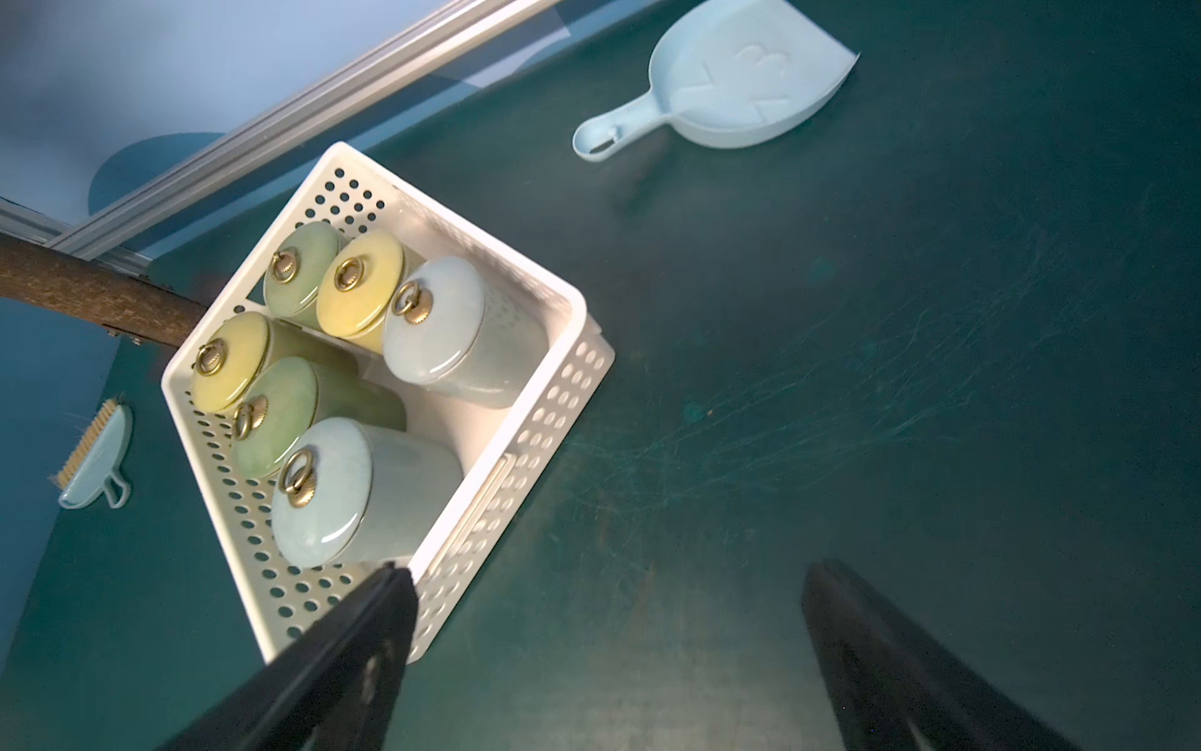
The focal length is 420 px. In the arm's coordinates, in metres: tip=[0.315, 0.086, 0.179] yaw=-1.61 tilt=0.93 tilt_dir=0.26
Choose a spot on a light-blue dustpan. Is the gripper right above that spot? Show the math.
Light-blue dustpan: at (747, 84)
Where the gripper would land: (713, 572)
Gap right in the picture ≈ 0.060 m
Gap up in the picture ≈ 0.324 m
Picture right, in the arm's axes = (cos(yaw), sin(yaw)) = (cos(-1.61), sin(-1.61)) = (-0.039, -0.999)
Picture up, in the arm's axes = (-sin(yaw), cos(yaw)) = (0.999, -0.039)
Move = gap right × picture right + gap up × picture up = 0.060 × (-0.039, -0.999) + 0.324 × (0.999, -0.039) = (0.321, -0.073) m
Target = tip + move = (0.315, 0.086) + (0.321, -0.073) = (0.636, 0.013) m
Length of the move = √(0.321² + (-0.073)²) = 0.329 m
Lined up (within 0.02 m)? 0.329 ≥ 0.02, so no
